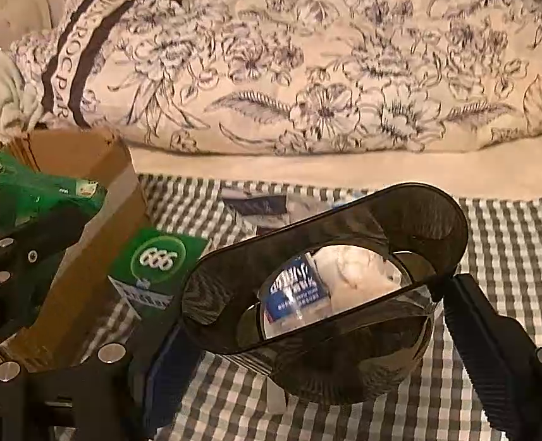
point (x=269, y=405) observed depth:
32.0 cm.
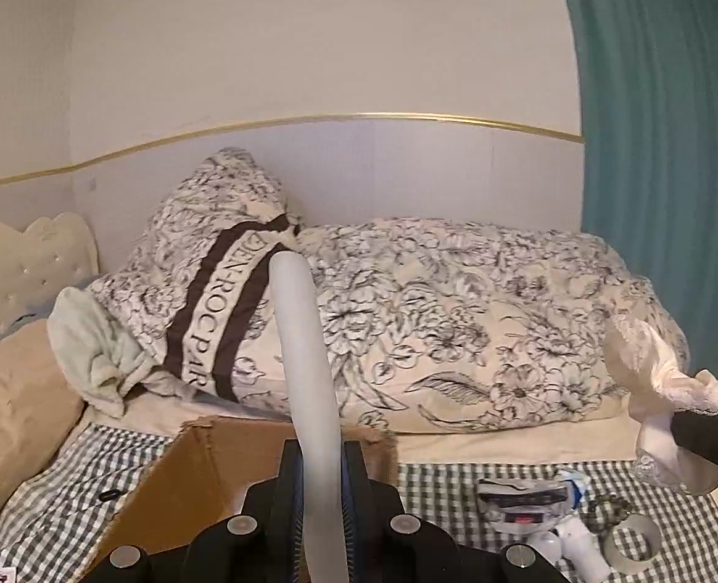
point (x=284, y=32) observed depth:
110.8 cm.
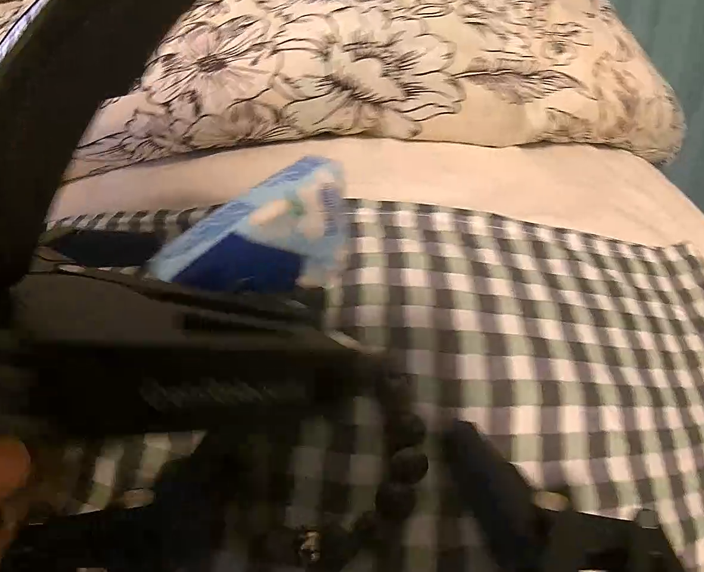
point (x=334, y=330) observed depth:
13.7 cm.
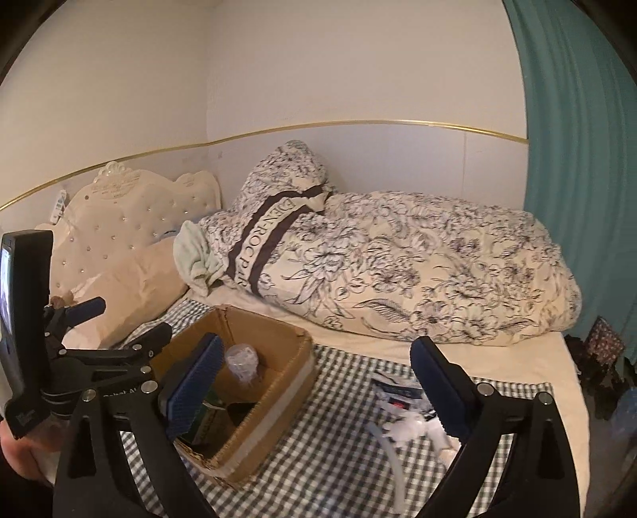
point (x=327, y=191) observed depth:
102.0 cm.
